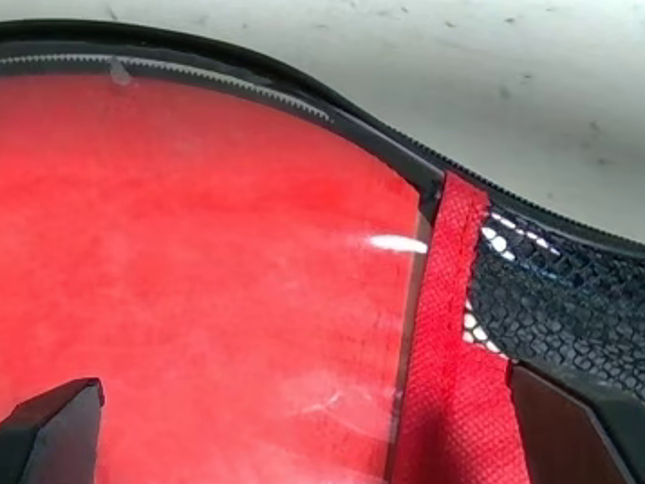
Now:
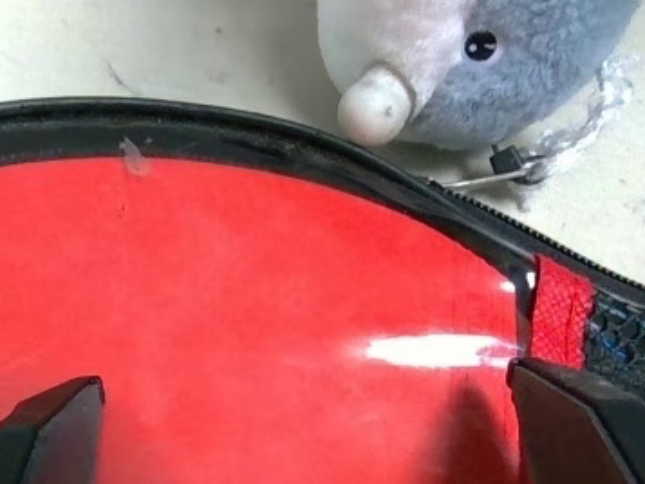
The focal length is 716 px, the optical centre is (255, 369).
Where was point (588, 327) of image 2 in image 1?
[481, 232]
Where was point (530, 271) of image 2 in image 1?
[436, 183]
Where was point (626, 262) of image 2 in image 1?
[538, 197]
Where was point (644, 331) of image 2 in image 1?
[528, 239]
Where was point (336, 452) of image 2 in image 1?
[263, 314]
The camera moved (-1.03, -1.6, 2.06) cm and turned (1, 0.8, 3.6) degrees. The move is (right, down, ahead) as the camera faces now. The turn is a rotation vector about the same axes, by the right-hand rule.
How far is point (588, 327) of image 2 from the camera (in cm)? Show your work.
Same point in image 1: (481, 232)
Lens distortion: small
Without the rotation = (481, 232) rotated by (-1, -0.8, -3.6) degrees = (461, 232)
Parallax in x = 461 - 588 = -127 px
Pixels from centre = 461 - 255 = 206 px
Depth = (focal length * move right - pixels from centre * move ahead) / parallax = (716 * (-1.03) - 206 * 2.06) / (-127) = (-737.48 - 424.36) / (-127) = -1161.84 / (-127) = 9.1 cm
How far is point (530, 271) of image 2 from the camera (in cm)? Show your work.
Same point in image 1: (436, 183)
Lens distortion: small
Without the rotation = (436, 183) rotated by (-1, -0.8, -3.6) degrees = (413, 186)
Parallax in x = 413 - 530 = -117 px
Pixels from centre = 413 - 255 = 158 px
Depth = (focal length * move right - pixels from centre * move ahead) / parallax = (716 * (-1.03) - 158 * 2.06) / (-117) = (-737.48 - 325.48) / (-117) = -1062.96 / (-117) = 9.1 cm
